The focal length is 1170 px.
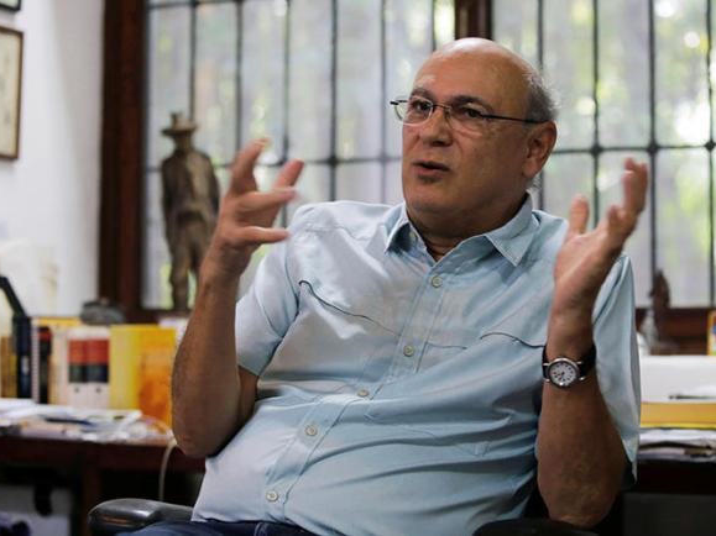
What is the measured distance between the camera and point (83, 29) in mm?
3562

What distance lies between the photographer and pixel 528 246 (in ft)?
5.96

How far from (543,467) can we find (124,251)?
86.7 inches

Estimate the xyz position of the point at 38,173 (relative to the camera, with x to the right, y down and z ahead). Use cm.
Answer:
(-92, -27, 337)

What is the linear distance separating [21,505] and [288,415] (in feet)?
3.41

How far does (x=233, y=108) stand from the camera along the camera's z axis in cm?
350

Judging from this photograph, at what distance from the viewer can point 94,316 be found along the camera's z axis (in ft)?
8.99

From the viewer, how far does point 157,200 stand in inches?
142

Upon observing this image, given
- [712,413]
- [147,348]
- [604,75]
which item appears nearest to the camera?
[712,413]

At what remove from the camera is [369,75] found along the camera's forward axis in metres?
3.36

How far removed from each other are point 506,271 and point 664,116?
1.41 metres

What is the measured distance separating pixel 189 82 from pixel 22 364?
120 centimetres

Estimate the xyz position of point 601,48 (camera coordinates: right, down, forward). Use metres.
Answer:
(0.64, -0.58, 3.11)

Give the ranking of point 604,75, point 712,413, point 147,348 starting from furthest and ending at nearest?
point 604,75, point 147,348, point 712,413

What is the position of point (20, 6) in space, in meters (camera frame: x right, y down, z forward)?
(-0.95, -0.73, 3.29)

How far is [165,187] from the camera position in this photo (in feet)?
11.1

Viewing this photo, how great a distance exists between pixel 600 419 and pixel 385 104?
191 cm

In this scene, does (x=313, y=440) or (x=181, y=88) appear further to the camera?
(x=181, y=88)

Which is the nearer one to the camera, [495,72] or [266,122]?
[495,72]

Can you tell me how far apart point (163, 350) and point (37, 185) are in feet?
3.31

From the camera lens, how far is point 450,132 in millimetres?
1785

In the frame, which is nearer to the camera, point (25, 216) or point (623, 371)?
point (623, 371)

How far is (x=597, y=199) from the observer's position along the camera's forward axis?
3.11 meters
